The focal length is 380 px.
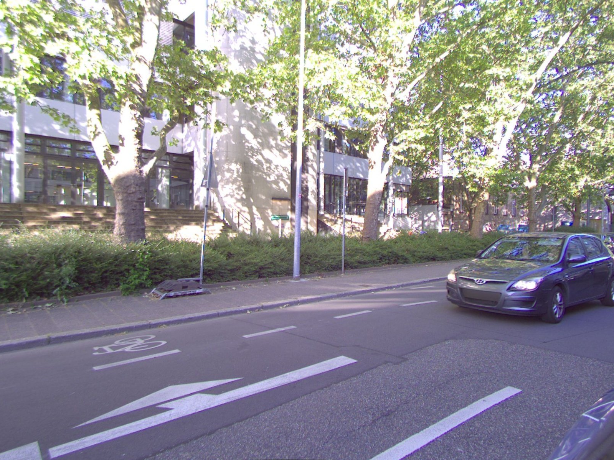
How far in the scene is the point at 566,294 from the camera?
260 inches

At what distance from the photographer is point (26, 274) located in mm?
6572

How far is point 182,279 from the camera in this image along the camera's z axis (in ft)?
26.4

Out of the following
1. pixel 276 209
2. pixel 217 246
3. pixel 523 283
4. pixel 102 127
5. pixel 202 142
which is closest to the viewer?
pixel 523 283

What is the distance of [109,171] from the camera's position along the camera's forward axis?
329 inches

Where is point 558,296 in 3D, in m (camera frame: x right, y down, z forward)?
(4.05, 1.03, 6.37)

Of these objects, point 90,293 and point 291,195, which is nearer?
point 90,293

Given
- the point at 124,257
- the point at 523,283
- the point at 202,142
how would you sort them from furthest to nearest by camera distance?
1. the point at 202,142
2. the point at 124,257
3. the point at 523,283

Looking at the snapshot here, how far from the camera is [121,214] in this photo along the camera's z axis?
8.28 meters

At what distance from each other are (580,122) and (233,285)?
98.2ft

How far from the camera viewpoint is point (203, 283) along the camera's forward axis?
8.83 metres

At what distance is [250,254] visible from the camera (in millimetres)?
10391

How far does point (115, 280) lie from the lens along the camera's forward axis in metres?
7.61

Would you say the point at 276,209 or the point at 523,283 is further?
the point at 276,209

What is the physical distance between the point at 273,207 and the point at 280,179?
1565mm

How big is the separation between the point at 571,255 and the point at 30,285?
9.51 m

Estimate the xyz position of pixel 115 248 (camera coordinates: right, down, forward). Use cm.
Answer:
(-395, 38, 767)

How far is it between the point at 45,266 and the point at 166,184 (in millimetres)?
15919

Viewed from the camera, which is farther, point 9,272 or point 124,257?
point 124,257

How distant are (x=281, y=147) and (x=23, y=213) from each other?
476 inches

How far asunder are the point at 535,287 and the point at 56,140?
24.0m

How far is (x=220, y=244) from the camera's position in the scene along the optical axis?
1043cm

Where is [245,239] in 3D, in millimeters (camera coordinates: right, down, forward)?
(-1887, 269, 11582)
